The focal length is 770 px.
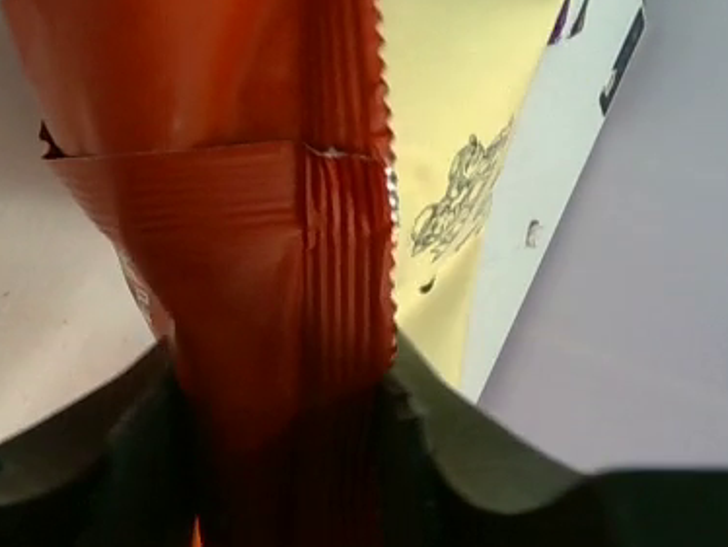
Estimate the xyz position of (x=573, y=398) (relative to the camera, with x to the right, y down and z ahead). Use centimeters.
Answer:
(18.5, 11.0, 69.3)

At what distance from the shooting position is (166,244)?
0.100m

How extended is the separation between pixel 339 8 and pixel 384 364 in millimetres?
48

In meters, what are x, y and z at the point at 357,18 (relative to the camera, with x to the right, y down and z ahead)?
(-0.001, -0.032, 0.096)

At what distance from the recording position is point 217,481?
11.1 centimetres

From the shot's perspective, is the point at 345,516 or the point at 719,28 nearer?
the point at 345,516

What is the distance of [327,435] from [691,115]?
2.375 feet

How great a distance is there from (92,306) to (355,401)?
0.228 m

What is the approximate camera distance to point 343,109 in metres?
0.097

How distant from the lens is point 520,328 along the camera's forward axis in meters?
0.733

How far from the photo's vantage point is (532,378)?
2.340 ft

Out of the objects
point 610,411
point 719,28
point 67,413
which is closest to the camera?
point 67,413

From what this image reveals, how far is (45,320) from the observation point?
28.9 cm

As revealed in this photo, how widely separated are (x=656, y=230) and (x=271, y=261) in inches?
26.65

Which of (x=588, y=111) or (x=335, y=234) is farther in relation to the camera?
(x=588, y=111)

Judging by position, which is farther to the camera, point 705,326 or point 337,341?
point 705,326

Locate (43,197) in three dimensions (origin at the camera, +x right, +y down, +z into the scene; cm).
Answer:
(-11.7, -2.8, 27.1)

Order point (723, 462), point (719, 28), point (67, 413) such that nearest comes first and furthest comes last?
point (67, 413) < point (723, 462) < point (719, 28)

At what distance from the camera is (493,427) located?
0.092 meters

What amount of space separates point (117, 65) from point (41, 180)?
0.194m

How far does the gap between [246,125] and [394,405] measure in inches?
1.59

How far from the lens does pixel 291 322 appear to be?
0.102m

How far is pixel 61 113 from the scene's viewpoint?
10.7 centimetres
